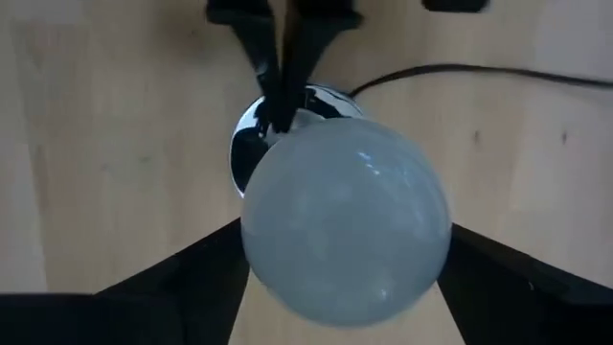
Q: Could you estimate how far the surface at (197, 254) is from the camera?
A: About 0.076m.
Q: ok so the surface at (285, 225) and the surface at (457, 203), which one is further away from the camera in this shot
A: The surface at (457, 203).
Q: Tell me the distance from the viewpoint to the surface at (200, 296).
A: About 0.069m.
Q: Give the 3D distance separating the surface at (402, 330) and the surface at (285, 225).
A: About 0.230m.
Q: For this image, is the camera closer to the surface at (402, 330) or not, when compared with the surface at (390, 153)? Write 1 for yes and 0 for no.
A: 0
